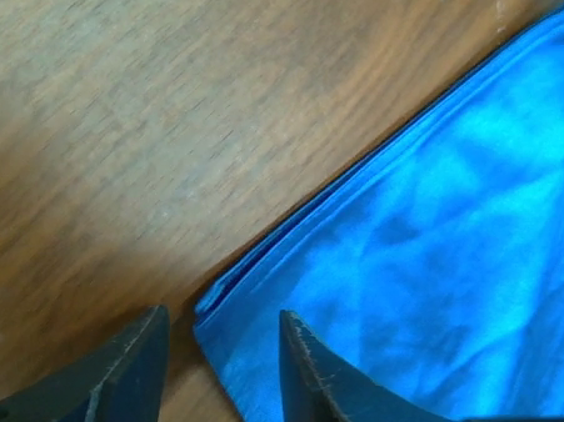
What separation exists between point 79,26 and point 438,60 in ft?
0.44

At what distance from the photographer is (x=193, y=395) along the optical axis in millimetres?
159

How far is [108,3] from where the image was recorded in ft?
0.42

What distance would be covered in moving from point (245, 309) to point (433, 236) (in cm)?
9.0

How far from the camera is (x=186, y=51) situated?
5.58 inches

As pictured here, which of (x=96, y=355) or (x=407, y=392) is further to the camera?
(x=407, y=392)

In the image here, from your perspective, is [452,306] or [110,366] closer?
[110,366]

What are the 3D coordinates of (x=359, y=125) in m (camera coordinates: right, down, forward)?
(0.028, -0.031, 0.180)

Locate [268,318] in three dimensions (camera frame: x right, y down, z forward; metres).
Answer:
(-0.005, 0.037, 0.167)

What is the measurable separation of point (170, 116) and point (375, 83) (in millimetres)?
79

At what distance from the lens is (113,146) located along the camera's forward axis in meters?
0.13

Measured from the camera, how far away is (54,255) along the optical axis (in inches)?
5.09

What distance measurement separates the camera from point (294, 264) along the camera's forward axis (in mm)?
170

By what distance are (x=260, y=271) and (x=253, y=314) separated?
0.049ft

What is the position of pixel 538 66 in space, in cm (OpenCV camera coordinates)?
(11.2, -6.3, 22.3)

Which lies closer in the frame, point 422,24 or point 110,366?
point 110,366

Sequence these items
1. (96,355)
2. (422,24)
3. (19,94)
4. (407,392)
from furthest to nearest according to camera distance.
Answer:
(407,392), (422,24), (19,94), (96,355)

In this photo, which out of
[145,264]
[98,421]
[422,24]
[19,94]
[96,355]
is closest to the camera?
[98,421]

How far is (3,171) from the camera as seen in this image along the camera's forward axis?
120mm

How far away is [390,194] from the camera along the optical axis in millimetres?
188

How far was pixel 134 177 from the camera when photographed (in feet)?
0.45

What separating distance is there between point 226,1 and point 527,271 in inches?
7.59

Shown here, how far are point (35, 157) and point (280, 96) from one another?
0.08m
